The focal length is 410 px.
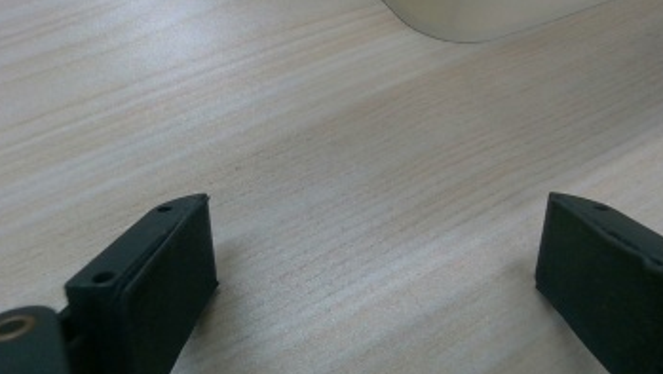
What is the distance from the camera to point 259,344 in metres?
0.099

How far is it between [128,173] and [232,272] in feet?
0.146

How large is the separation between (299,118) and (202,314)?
63 millimetres

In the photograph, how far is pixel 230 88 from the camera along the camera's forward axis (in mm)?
136

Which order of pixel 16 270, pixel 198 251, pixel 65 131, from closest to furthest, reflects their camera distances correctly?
pixel 198 251
pixel 16 270
pixel 65 131

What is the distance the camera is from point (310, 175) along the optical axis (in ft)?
0.394

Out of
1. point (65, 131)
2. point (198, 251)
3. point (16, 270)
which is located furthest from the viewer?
point (65, 131)

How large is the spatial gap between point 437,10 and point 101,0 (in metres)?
0.123

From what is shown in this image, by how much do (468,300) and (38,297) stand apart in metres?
0.108

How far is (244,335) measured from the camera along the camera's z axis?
10.0cm

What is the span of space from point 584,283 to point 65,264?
0.121 metres

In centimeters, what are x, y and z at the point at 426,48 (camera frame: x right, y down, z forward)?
(3.3, -4.8, 14.3)

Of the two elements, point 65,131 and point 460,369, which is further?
point 65,131

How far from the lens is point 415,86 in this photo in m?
0.135

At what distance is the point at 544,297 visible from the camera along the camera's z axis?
10.2cm

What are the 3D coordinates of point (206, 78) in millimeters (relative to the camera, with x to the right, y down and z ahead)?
(-41, -36, 138)

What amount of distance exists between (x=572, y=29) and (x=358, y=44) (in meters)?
0.079

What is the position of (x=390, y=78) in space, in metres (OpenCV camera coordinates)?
(0.020, -0.036, 0.137)

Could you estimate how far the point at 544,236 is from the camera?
0.283 ft

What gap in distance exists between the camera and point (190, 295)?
0.081 metres

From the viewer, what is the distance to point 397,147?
0.407 feet

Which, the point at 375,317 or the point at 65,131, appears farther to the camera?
the point at 65,131
